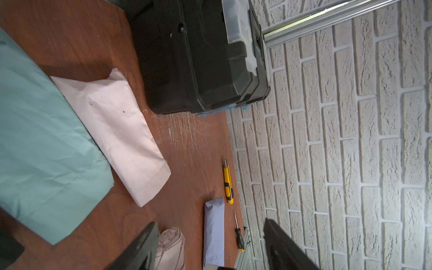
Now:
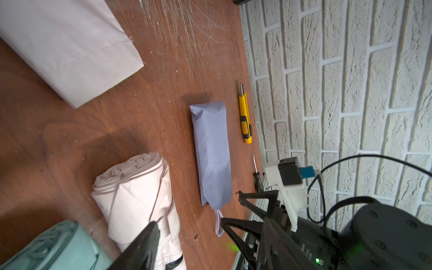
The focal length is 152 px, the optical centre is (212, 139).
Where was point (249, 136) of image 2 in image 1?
[231, 198]
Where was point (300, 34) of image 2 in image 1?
[265, 126]
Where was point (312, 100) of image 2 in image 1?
[278, 171]
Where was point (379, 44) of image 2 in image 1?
[312, 141]
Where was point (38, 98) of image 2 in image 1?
[124, 202]
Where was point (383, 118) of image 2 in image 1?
[326, 189]
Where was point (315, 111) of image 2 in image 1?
[280, 179]
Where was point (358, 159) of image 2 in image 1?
[315, 219]
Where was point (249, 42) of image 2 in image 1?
[231, 125]
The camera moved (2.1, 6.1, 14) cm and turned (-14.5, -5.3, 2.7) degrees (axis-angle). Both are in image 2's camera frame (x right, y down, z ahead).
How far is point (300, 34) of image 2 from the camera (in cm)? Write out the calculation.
Match in image 1: (265, 126)
Lens distortion: small, but non-square pixels can throw off triangulation
Depth ≈ 40.5 cm
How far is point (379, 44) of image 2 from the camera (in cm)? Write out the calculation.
Match in image 1: (312, 141)
Lens distortion: small, but non-square pixels can throw off triangulation
Depth ≈ 34.5 cm
